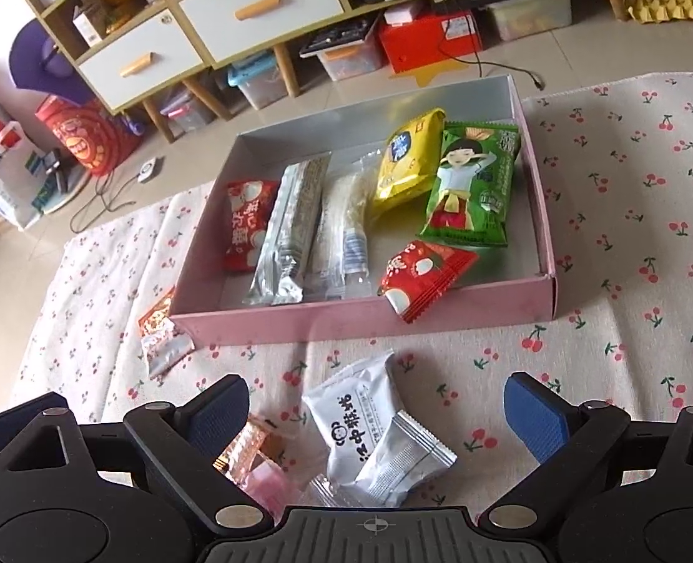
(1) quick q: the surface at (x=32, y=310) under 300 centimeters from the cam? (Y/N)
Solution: Y
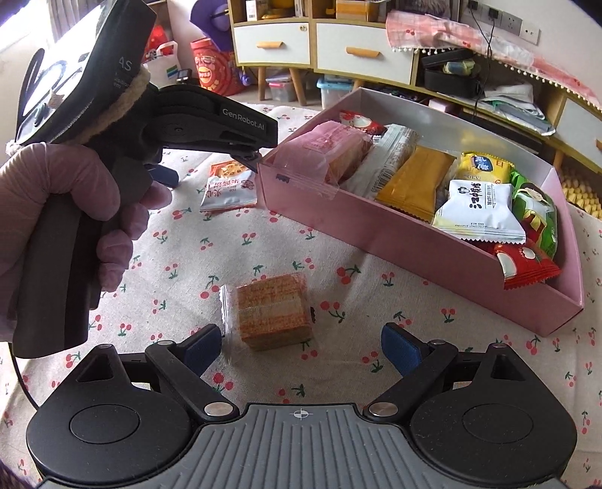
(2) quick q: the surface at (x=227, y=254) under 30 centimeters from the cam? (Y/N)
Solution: Y
